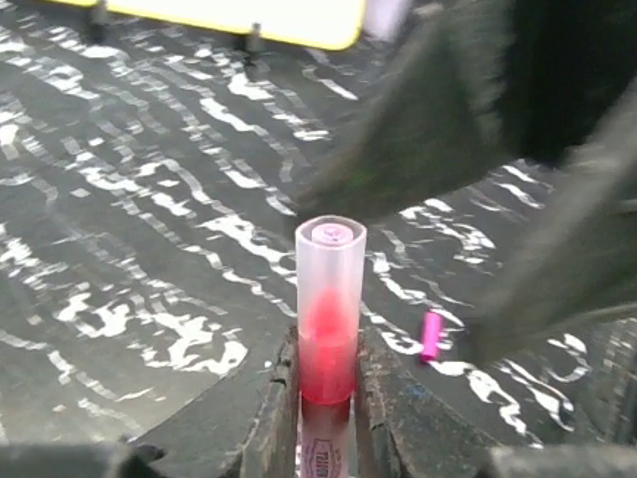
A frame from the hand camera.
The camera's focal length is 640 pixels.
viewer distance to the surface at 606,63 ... 0.15 m.
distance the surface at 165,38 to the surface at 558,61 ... 0.55 m.
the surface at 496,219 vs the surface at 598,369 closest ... The surface at 598,369.
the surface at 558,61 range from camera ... 0.16 m.
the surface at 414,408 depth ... 0.09 m.
